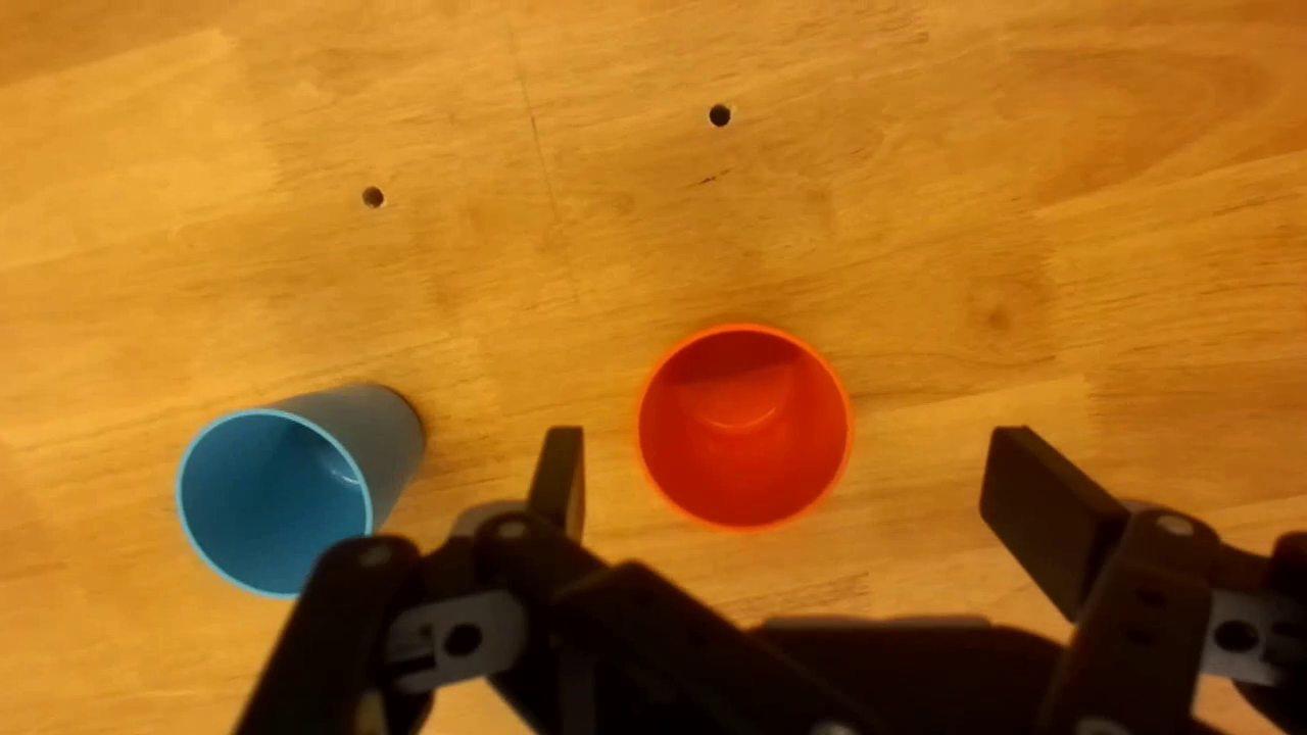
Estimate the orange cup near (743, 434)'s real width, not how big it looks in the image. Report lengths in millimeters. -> 83 millimeters, roughly.
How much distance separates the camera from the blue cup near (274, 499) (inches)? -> It's 13.3 inches away.
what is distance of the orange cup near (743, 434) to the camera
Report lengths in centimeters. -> 34.9 centimeters or so.
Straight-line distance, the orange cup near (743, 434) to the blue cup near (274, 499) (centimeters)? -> About 21.5 centimeters apart.
